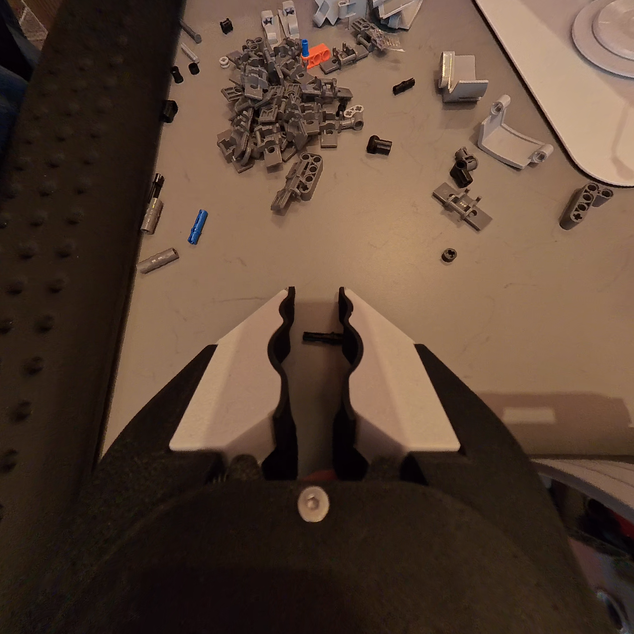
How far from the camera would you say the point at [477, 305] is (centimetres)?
In this image, the depth of the point at [477, 305] is roughly 15.5 cm.
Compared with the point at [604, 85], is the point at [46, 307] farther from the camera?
nope
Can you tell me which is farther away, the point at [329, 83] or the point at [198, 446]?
Of the point at [329, 83] and the point at [198, 446], the one sitting further away is the point at [329, 83].
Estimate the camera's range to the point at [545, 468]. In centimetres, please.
The distance between the lens and the point at [545, 468] is 7.7 cm.
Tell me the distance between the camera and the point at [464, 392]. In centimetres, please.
The scene depth at the point at [464, 392] is 7.7 cm.
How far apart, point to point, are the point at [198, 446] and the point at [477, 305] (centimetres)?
Measured point to point, the point at [198, 446] and the point at [477, 305] are 15.5 cm apart.
